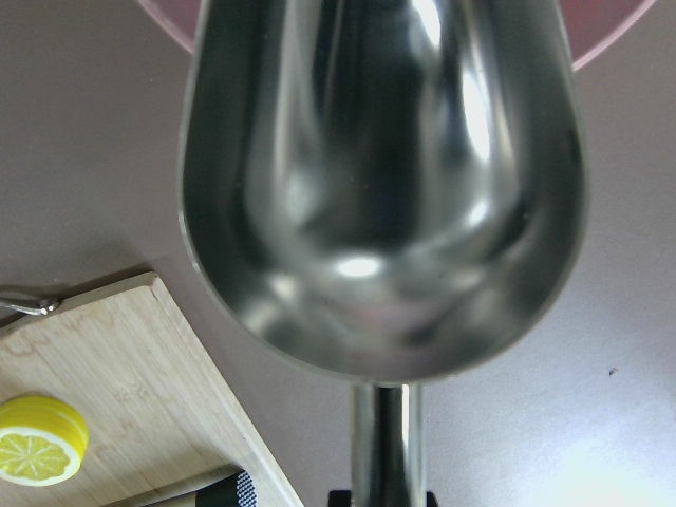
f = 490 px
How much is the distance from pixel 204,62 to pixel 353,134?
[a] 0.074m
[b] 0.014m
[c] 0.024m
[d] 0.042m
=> [d] 0.042m
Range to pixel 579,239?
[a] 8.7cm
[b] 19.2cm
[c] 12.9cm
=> [c] 12.9cm
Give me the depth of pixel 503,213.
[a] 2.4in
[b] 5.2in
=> [b] 5.2in
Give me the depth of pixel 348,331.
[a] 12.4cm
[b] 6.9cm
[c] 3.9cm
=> [a] 12.4cm
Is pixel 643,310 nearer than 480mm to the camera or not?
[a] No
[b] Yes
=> [b] Yes
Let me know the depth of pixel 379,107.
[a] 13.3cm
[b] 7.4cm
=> [a] 13.3cm
